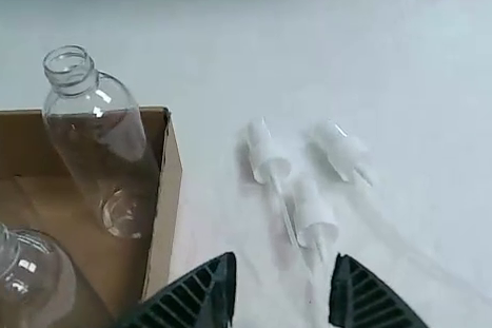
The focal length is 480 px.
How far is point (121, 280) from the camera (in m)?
0.262
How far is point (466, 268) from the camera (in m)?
0.255
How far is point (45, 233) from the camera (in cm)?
28.1
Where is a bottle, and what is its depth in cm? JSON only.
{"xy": [94, 132], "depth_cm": 21.0}
